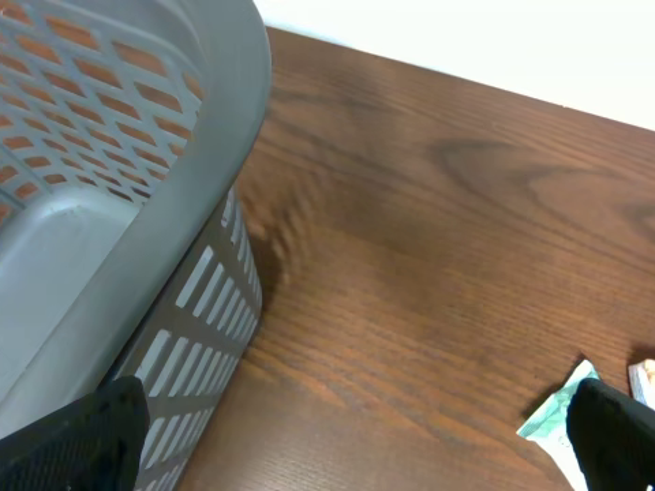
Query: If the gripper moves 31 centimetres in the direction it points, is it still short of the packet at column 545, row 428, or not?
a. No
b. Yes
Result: a. No
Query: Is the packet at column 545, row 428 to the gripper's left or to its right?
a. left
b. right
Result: b. right
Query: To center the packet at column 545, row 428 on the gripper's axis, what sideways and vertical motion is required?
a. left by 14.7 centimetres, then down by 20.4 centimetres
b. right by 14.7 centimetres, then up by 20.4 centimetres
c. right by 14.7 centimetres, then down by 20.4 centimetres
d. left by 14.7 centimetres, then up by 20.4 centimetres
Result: c. right by 14.7 centimetres, then down by 20.4 centimetres
